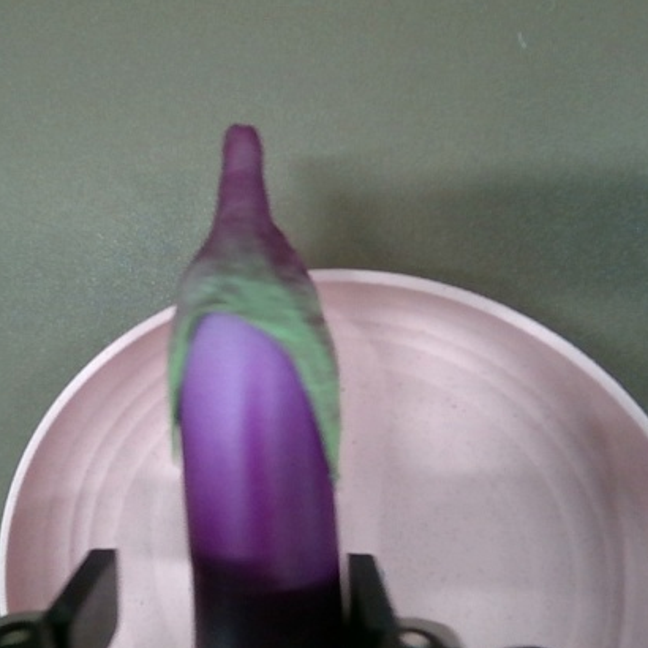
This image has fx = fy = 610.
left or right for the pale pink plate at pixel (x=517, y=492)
Right
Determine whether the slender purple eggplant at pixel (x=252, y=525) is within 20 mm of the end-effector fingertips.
Nope
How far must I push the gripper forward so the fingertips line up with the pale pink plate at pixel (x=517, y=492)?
9 mm
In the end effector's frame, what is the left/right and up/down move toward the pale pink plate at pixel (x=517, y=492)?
Right: 80 mm, up: 28 mm
